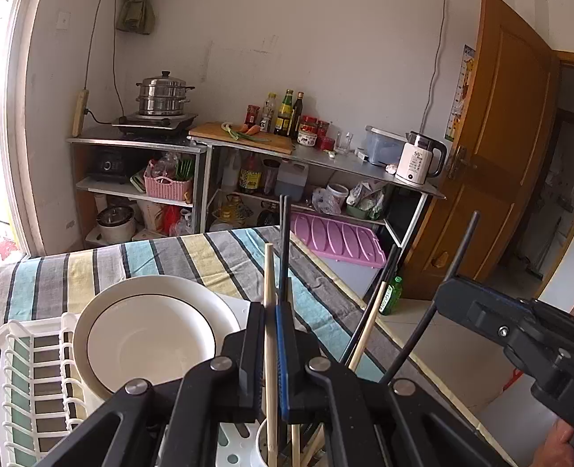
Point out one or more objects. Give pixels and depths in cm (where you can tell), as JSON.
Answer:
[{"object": "dish rack", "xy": [4, 391]}, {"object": "white bowl", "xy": [151, 338], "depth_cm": 22.4}, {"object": "wooden chopstick", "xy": [269, 284], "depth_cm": 13.6}, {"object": "striped tablecloth", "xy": [53, 271], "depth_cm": 30.2}, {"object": "tiled floor", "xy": [431, 329]}]

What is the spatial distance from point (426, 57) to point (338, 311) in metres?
1.61

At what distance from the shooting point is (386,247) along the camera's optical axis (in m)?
1.48

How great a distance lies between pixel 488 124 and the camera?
3.449 feet

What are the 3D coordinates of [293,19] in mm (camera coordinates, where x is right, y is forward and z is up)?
(54, 1155, 1169)

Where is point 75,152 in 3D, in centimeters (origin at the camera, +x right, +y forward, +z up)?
(-105.0, 101.8, 41.7)

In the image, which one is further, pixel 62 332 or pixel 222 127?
pixel 222 127

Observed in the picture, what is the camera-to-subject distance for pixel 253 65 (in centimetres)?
128.7

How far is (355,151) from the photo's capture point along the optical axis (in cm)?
146.1

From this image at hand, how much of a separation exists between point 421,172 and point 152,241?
3.709ft

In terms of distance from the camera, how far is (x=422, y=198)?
119.4cm

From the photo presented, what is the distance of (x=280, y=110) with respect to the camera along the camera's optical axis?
137.1 cm

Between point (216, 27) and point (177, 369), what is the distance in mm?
1612

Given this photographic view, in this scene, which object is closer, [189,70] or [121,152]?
[121,152]

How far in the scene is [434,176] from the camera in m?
1.14

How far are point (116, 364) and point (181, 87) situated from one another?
127.4 centimetres

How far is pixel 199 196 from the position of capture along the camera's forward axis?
1.18 metres

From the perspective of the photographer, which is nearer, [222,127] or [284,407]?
[284,407]
